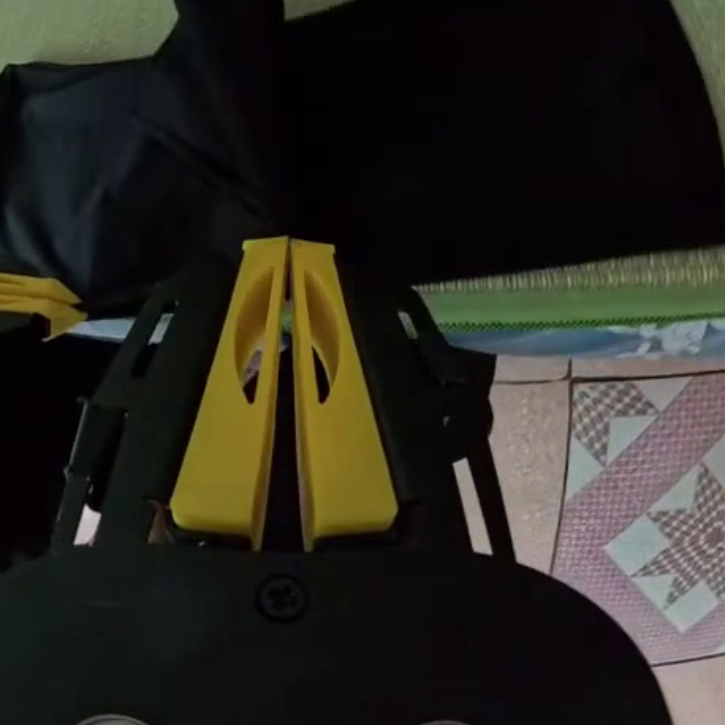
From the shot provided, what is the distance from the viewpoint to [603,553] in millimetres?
985

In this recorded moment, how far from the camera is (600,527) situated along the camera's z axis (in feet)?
3.229

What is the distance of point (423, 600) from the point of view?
55 mm

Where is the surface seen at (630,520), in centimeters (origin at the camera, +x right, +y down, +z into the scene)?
(63.4, 39.3, 95.3)

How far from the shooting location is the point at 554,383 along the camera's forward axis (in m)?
0.977

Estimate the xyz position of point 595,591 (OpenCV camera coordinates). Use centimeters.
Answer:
(58.6, 58.6, 99.1)

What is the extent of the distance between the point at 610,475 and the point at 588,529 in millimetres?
142

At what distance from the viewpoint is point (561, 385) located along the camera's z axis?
0.973 metres

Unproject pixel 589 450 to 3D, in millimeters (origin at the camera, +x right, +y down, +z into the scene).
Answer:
(520, 217, 974)

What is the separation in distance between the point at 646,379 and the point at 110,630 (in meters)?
1.082

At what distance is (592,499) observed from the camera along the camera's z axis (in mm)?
985

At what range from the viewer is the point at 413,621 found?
0.173 feet

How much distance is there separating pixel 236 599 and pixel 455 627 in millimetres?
27

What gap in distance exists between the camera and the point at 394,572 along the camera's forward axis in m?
0.057

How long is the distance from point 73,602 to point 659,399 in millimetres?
1103

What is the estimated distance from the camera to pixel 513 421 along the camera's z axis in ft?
3.353
